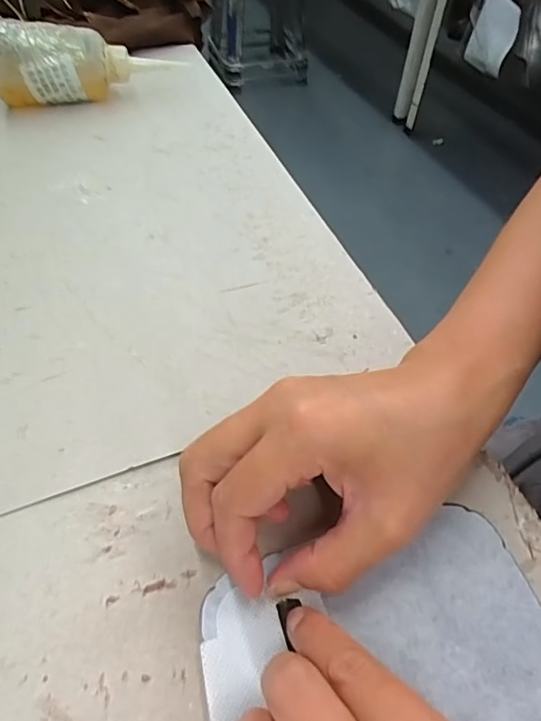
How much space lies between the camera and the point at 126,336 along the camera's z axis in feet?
0.97

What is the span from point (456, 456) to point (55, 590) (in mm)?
170

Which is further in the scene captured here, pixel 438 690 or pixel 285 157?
pixel 285 157

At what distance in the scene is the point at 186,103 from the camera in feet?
1.52

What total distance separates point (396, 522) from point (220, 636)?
8.2 centimetres

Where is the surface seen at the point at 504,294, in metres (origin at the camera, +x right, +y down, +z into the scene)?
(0.109, -0.031, 0.244)

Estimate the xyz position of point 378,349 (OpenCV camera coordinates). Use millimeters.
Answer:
(60, -6, 293)

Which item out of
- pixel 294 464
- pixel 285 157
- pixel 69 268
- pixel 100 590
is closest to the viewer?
pixel 294 464

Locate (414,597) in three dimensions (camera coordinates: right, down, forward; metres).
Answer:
(0.058, 0.095, 0.217)

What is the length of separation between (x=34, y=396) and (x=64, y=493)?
5.8 cm

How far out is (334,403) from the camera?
19.8cm

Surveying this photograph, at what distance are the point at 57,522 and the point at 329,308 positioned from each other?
0.18 m

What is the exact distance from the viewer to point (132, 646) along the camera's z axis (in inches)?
8.19

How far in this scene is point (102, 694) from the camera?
0.650 ft

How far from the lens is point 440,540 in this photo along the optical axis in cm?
23.1

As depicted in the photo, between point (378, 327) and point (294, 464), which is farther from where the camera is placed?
point (378, 327)

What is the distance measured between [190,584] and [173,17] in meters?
0.55

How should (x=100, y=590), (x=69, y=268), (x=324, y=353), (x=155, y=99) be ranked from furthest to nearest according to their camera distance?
(x=155, y=99)
(x=69, y=268)
(x=324, y=353)
(x=100, y=590)

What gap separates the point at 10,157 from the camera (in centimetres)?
40.9

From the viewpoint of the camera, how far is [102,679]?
0.660ft

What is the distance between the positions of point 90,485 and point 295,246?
0.642 ft

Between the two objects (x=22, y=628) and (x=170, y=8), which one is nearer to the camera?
(x=22, y=628)

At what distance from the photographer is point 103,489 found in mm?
244
